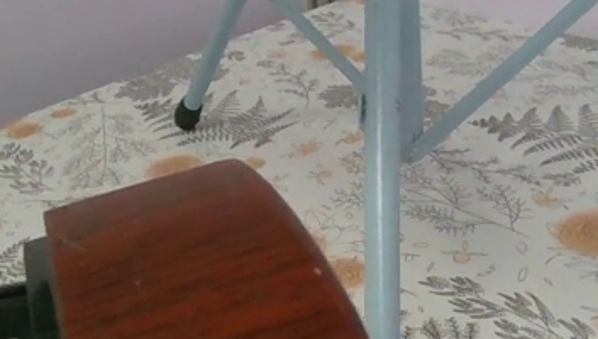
Taking depth into account, the spot at pixel x=414, y=100 and the spot at pixel x=29, y=43 are 44 cm apart.
The picture puts the spot at pixel x=17, y=227 at a depth of 48 cm.
Measured from the camera, the spot at pixel x=414, y=100 is 40 cm away.
The 3D distance between the spot at pixel x=578, y=83 and the spot at pixel x=509, y=229 comes to 22 cm.
From the lens, the spot at pixel x=29, y=43 is about 70 cm away.
The distance between the lens and the spot at pixel x=592, y=141 is 49 cm.
The range from the camera to the spot at pixel x=29, y=16 is 70 cm.
